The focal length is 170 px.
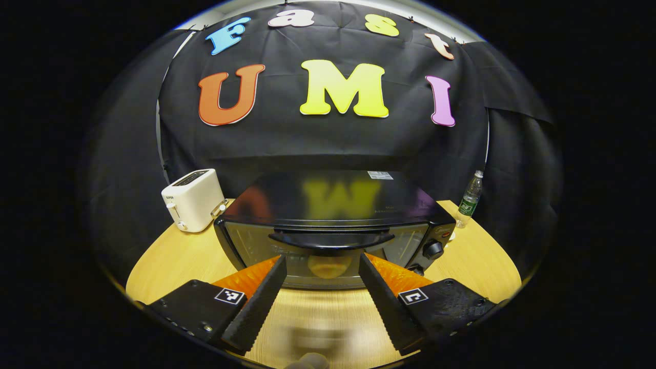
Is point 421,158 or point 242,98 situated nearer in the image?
point 242,98

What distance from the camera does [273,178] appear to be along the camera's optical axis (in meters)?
0.302

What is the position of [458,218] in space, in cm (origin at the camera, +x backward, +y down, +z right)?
(-39.0, 11.2, 42.8)

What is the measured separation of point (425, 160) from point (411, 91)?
1.109 ft

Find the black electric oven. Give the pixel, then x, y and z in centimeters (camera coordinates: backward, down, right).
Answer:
(333, 214), at (-18.5, 3.5, 0.9)

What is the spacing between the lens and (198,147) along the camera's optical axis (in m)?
0.499

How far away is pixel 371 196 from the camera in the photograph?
228 mm

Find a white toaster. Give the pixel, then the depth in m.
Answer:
[193, 200], 0.328 m

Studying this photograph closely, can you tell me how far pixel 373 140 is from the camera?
1.809 feet

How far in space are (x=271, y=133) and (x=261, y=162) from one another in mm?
121

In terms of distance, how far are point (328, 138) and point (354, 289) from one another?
1.655 feet

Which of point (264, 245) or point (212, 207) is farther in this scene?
point (212, 207)

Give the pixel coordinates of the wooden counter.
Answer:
(168, 255)

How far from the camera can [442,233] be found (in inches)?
6.73

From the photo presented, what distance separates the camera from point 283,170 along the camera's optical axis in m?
0.564

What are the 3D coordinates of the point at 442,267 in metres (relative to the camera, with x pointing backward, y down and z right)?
(-0.263, 0.210, 0.269)

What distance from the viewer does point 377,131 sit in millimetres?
541

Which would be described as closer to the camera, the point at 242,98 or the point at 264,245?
the point at 264,245

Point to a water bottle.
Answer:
(470, 200)

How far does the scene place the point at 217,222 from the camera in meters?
0.165

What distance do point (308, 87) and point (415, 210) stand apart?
1.795 ft
